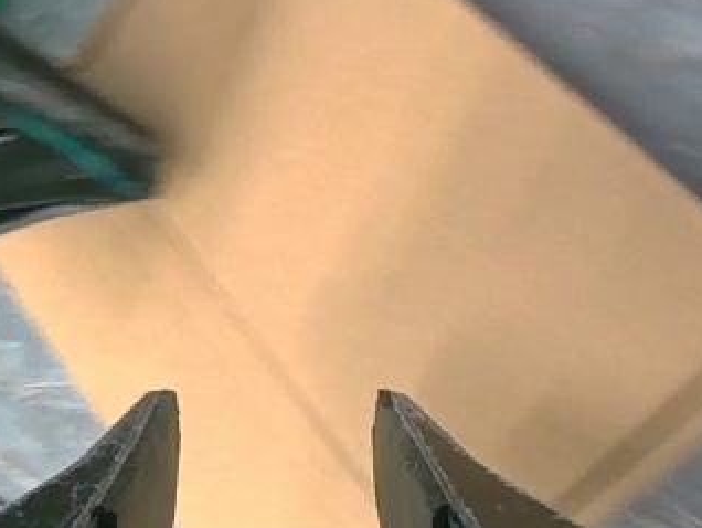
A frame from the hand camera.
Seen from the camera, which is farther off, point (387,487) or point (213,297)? Point (213,297).
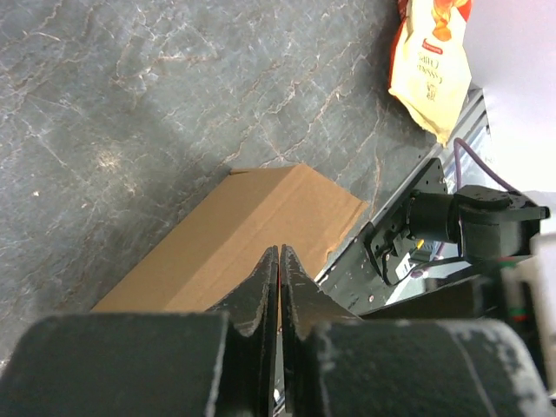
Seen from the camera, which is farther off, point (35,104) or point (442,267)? Point (442,267).
